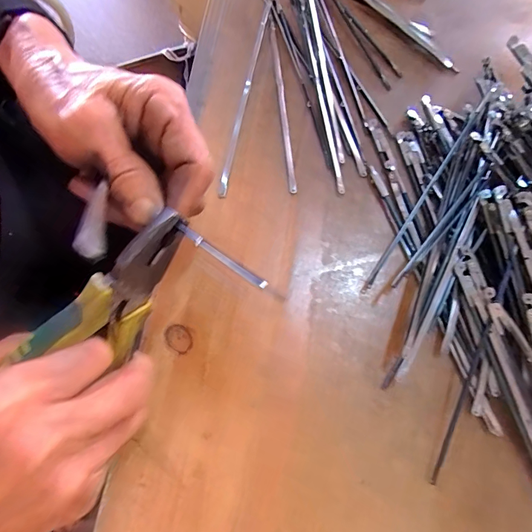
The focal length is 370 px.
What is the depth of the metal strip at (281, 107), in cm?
29.6
